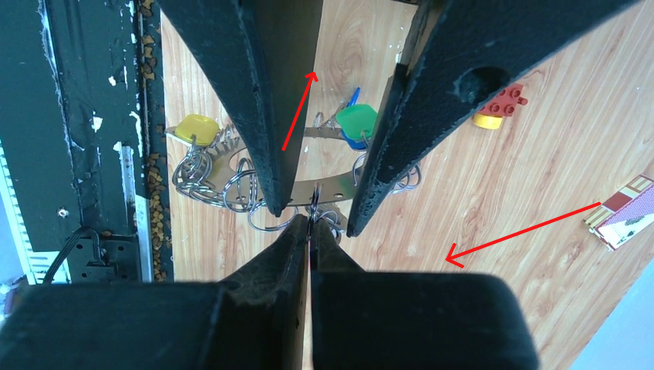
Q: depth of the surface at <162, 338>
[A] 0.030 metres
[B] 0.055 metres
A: [A] 0.030 metres
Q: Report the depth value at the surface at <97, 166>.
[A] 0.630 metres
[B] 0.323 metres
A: [B] 0.323 metres
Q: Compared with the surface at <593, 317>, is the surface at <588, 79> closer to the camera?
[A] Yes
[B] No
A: [A] Yes
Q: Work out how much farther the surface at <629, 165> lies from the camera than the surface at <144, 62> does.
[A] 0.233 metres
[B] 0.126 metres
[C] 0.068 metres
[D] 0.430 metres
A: [B] 0.126 metres
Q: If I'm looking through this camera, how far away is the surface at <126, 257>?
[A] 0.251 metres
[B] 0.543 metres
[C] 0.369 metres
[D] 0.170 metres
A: [C] 0.369 metres
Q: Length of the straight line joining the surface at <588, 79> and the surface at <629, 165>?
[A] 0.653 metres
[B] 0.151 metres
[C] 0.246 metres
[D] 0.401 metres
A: [B] 0.151 metres
